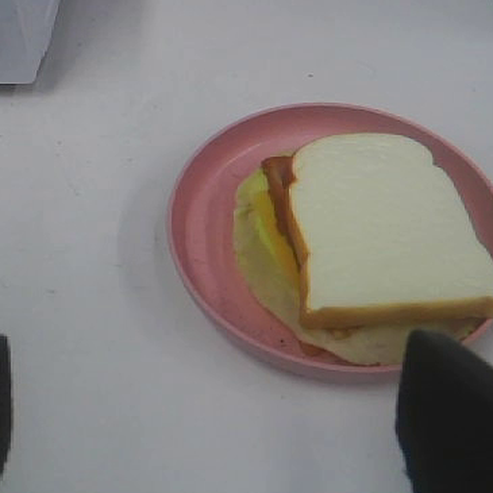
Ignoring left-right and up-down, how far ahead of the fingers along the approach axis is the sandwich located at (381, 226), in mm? 251
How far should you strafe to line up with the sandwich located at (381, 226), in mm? right: 105
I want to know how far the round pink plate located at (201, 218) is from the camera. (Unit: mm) 442
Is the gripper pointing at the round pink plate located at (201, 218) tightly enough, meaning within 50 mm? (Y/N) N
